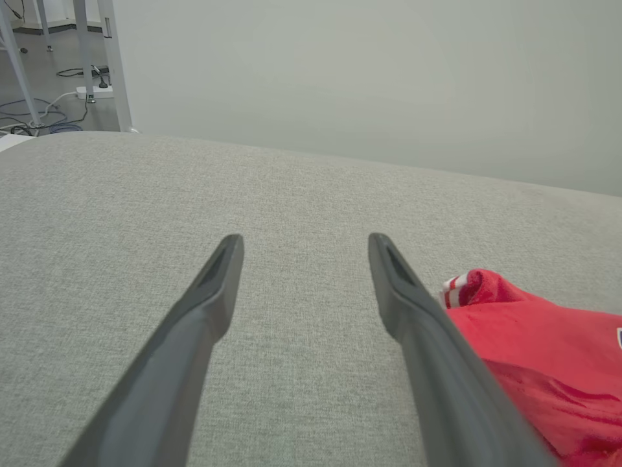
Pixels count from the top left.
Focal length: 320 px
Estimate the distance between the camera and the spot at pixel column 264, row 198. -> Approximately 0.318 m.
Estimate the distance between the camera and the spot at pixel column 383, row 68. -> Approximately 0.579 m.
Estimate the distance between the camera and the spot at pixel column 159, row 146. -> Approximately 0.388 m.
